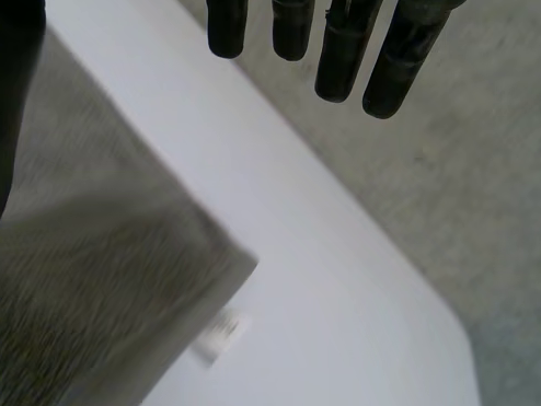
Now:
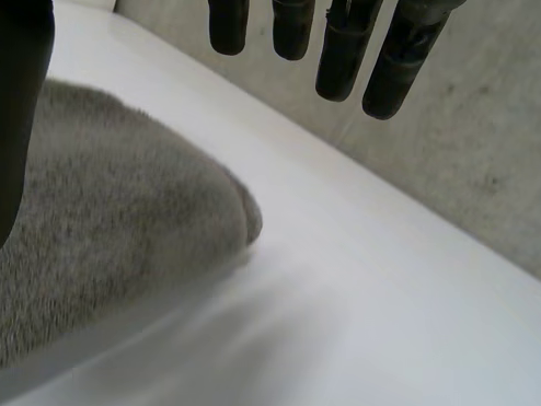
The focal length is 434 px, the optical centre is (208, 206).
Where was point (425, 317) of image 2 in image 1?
[193, 147]
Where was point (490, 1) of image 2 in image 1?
out of view
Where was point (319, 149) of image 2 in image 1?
[164, 1]
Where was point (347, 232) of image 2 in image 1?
[152, 68]
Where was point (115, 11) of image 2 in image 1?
out of view
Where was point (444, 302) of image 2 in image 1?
[219, 144]
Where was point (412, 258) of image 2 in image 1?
[209, 108]
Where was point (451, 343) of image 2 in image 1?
[207, 169]
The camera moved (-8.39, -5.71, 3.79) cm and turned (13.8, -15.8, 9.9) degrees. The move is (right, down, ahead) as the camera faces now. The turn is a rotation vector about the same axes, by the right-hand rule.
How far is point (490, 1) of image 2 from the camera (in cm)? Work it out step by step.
Match in image 1: out of view, so can't triangulate
Estimated depth: about 53.0 cm
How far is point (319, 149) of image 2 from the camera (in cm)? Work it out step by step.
Match in image 1: (164, 1)
Lens distortion: small
Corrected for the turn = (164, 1) rotated by (-13.8, 15.8, -9.9) degrees = (260, 117)
Shift in x = 260 - 319 = -59 px
Pixels from centre = 260 - 208 = 52 px
Depth = (focal length * move right - pixels from centre * move ahead) / shift = (434 * (-8.39) - 52 * 3.79) / (-59) = (-3641.26 - 197.08) / (-59) = -3838.34 / (-59) = 65.1 cm
